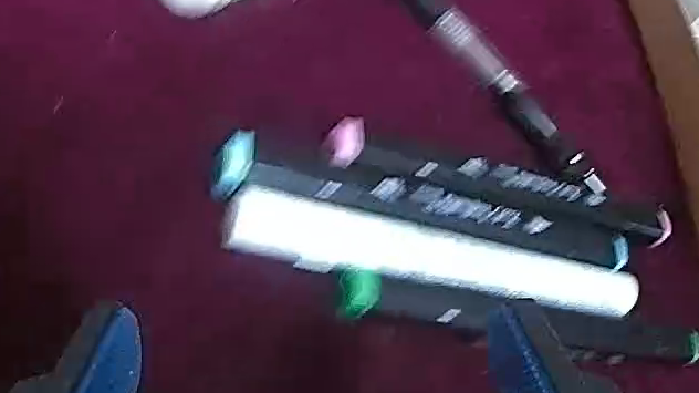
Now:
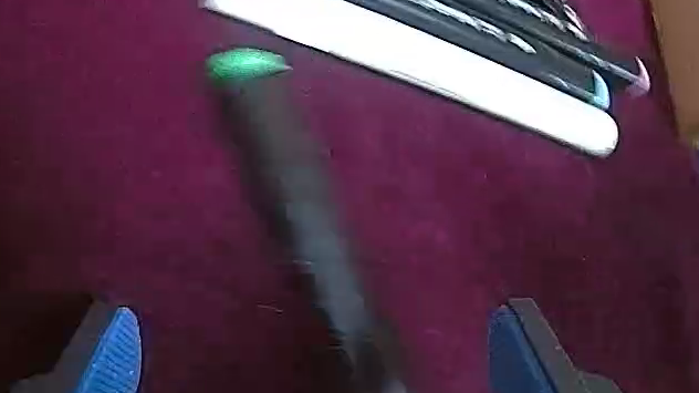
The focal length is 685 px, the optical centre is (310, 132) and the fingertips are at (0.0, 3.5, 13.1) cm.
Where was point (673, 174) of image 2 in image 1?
out of view
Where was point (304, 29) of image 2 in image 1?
[322, 251]
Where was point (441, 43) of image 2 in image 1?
[459, 240]
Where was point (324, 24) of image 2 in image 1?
[341, 244]
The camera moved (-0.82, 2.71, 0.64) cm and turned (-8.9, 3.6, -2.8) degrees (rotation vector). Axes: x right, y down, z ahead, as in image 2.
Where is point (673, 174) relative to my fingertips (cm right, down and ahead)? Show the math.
In image 1: out of view, so can't triangulate
Estimated depth: about 25.3 cm
Right of the camera: about 14.9 cm
Down from the camera: about 1.7 cm
From the fingertips = (right, down, depth) - fingertips = (14.9, 1.7, 25.3) - (0.0, 3.5, 13.1) = (14.9, -1.8, 12.2) cm
Would the fingertips close on that exact spot? no
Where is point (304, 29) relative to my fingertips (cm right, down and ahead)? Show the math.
In image 1: (322, 251)
Lens distortion: small
Corrected for the turn = (322, 251) rotated by (8.9, -3.6, 2.8) degrees = (276, 143)
Disparity in y = 143 - 29 = 114 px
Pixels from centre = 143 - 132 = 11 px
Depth = (focal length * move down - pixels from centre * move ahead) / disparity = (685 * 2.71 - 11 * 0.64) / 114 = (1856.35 - 7.04) / 114 = 1849.31 / 114 = 16.2 cm
Right of the camera = (x - centre x) * depth / focal length = (304 - 310) * 16.2 / 685 = -0.1 cm
Down from the camera = (y - centre y) * depth / focal length = (29 - 132) * 16.2 / 685 = -2.4 cm
From the fingertips = (right, down, depth) - fingertips = (-0.1, -2.4, 16.2) - (0.0, 3.5, 13.1) = (-0.1, -5.9, 3.1) cm
Would the fingertips close on that exact spot? no
